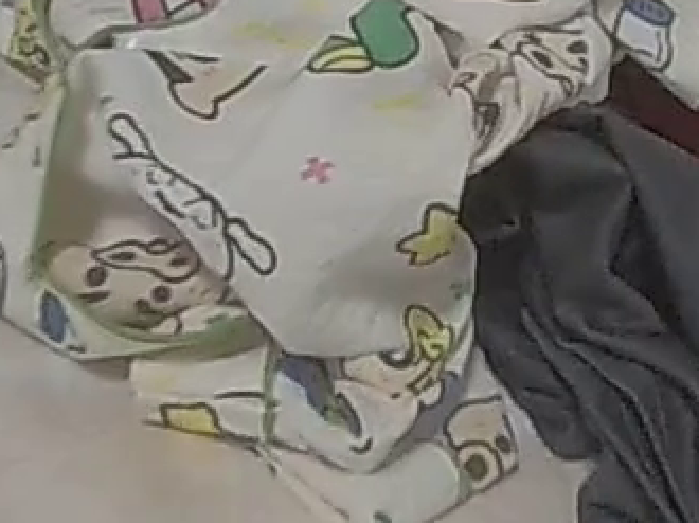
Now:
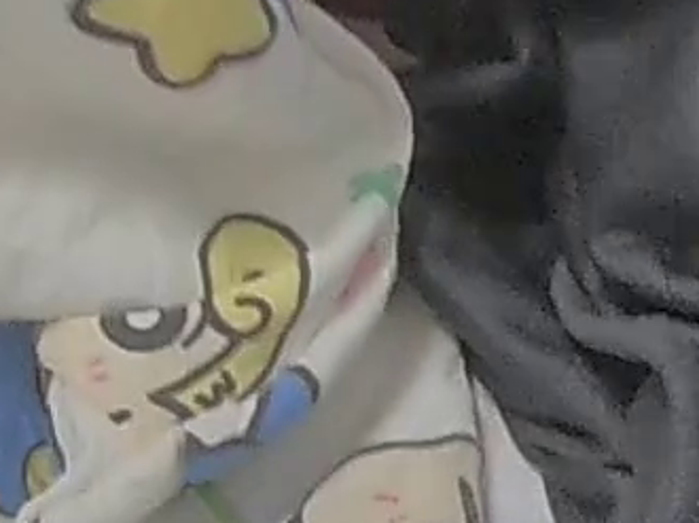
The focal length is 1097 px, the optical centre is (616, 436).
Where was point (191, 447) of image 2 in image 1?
[421, 407]
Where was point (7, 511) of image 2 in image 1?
[360, 438]
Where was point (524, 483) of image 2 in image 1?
[517, 414]
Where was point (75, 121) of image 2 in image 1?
[395, 285]
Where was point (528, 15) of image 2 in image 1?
[521, 209]
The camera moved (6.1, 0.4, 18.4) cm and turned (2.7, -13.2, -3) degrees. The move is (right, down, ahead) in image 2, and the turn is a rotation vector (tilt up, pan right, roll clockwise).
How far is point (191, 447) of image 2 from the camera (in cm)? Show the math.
Match in image 1: (421, 407)
Lens distortion: too large to triangulate
Depth by eye ≈ 11.3 cm
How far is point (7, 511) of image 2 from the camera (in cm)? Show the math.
Match in image 1: (360, 438)
Lens distortion: too large to triangulate
Depth by eye ≈ 10.9 cm
